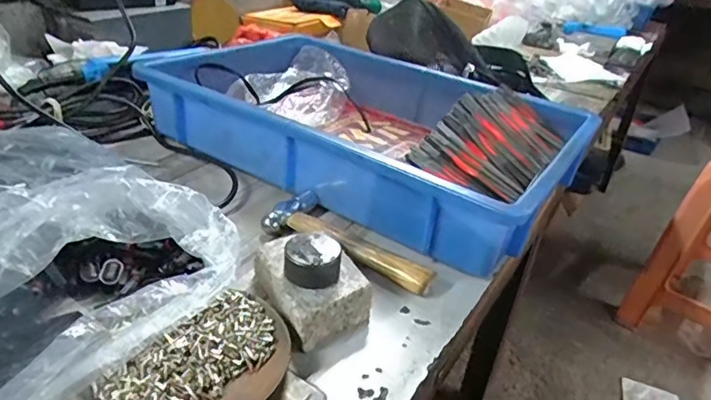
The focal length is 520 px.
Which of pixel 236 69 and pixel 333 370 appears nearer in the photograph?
pixel 333 370

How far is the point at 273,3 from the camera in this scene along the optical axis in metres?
0.995

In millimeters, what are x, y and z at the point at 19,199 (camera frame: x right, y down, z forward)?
(-194, 0, 303)

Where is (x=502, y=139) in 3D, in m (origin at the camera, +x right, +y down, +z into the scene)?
(0.139, -0.057, 0.496)

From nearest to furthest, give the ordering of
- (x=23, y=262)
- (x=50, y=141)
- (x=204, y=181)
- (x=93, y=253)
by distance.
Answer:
(x=23, y=262) < (x=93, y=253) < (x=50, y=141) < (x=204, y=181)

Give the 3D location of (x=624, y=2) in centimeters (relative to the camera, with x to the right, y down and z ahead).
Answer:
(79.4, -58.2, 154.8)

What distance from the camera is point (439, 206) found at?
40.7 centimetres

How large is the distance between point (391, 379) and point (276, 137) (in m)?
0.242

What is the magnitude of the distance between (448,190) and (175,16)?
541 millimetres

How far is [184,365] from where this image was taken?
0.963ft

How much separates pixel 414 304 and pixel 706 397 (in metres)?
1.149

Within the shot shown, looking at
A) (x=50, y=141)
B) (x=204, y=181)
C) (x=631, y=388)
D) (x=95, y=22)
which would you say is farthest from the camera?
(x=631, y=388)

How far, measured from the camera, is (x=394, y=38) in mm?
823

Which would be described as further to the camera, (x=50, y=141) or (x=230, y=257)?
(x=50, y=141)

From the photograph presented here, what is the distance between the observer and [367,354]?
347 millimetres

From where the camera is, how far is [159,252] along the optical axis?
14.82 inches

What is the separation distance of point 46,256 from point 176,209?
84mm

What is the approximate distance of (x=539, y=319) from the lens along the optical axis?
54.13 inches

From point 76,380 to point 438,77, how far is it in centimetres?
52.4

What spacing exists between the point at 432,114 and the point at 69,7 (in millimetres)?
470

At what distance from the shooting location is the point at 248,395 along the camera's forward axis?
286 mm

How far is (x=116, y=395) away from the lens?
27.4 centimetres

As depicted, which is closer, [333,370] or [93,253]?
[333,370]
